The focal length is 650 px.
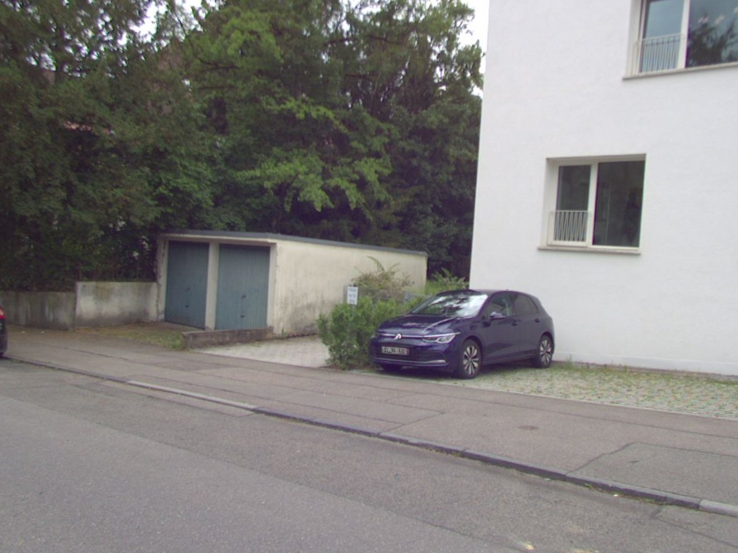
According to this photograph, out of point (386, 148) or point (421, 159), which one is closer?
point (386, 148)

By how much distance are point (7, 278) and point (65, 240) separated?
4012mm

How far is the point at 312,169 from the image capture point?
790 inches

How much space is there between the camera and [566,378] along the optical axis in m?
10.7

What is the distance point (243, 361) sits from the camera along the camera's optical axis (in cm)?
1231

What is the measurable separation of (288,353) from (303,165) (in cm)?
795

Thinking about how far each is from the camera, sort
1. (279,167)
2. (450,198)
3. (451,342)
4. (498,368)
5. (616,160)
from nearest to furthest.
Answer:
(451,342) → (498,368) → (616,160) → (279,167) → (450,198)

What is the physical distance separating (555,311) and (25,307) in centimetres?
1517

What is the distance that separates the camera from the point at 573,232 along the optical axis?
13910 mm

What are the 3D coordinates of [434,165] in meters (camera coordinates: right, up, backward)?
(2.60, 4.29, -25.91)

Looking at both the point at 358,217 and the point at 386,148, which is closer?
the point at 386,148

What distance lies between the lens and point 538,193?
1403cm

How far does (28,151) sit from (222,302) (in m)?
6.90

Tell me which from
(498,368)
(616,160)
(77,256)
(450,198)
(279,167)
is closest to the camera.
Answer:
(498,368)

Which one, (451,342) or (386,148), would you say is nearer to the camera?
(451,342)

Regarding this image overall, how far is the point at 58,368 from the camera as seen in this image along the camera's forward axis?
11315 millimetres

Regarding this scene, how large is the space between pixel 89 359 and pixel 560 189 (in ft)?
33.6

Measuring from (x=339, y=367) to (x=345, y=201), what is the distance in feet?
42.2

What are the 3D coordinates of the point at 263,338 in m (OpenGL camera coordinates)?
(-2.53, -1.46, -15.71)

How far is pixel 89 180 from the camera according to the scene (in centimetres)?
1735

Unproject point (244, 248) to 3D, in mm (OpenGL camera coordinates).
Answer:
(-3254, 714, -16971)

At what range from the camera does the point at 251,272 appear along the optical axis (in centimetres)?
1678

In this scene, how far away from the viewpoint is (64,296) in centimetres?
1761
